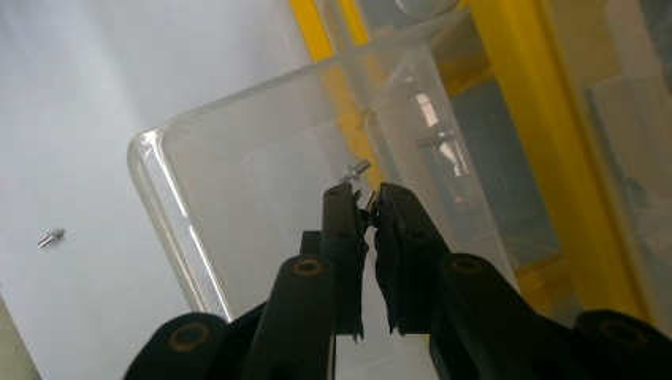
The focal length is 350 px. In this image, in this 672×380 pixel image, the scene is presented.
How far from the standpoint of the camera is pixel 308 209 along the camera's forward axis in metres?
0.278

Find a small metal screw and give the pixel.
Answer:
(360, 168)

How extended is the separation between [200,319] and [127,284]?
0.254 meters

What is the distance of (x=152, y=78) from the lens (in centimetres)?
26.7

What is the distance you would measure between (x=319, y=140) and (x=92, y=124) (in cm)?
17.5

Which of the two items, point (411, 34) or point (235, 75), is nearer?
point (411, 34)

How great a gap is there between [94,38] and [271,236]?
0.673 feet

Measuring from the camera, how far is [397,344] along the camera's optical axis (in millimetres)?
285

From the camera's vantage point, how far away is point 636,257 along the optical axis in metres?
0.073

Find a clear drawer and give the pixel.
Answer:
(262, 190)

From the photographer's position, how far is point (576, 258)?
0.080 meters

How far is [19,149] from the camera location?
260 millimetres

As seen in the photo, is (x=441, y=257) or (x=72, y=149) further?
(x=72, y=149)

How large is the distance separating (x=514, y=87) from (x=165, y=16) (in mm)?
282

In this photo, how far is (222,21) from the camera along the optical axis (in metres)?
0.271

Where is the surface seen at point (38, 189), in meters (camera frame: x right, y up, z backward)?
(-0.227, 0.000, -0.261)

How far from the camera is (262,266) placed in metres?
0.276

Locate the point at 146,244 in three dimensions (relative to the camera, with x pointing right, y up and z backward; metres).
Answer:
(-0.148, -0.043, -0.270)
